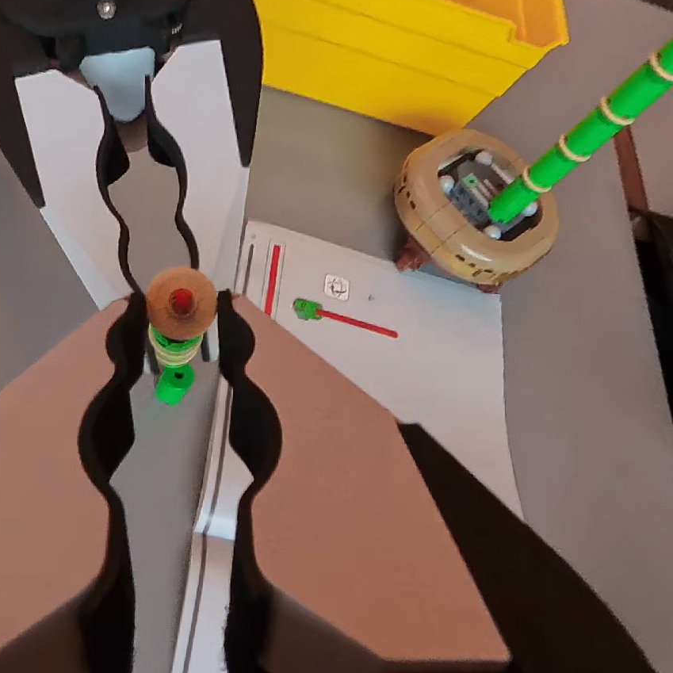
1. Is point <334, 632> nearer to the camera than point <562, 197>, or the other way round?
point <334, 632>
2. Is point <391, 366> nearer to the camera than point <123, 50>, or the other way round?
point <123, 50>
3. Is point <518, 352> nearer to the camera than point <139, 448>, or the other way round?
point <139, 448>
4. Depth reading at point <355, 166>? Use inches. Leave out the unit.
18.0
